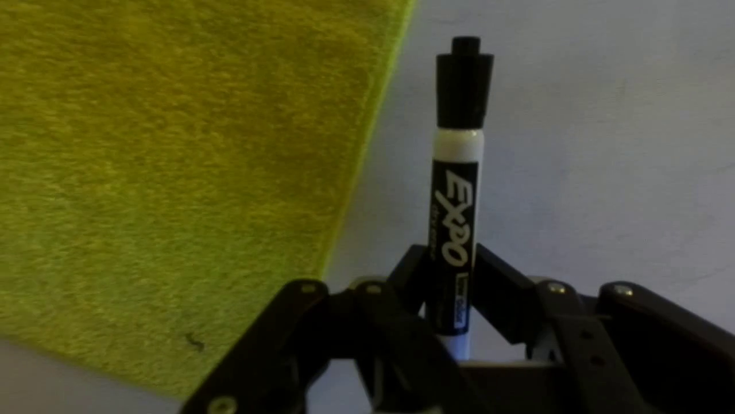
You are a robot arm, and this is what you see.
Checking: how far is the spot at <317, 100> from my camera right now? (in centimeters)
17.1 cm.
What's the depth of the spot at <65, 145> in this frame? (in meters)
0.174 m.
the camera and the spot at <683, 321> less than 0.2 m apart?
Yes.
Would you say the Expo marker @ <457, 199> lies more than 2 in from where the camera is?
Yes.
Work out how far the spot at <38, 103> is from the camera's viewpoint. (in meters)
0.169 m.
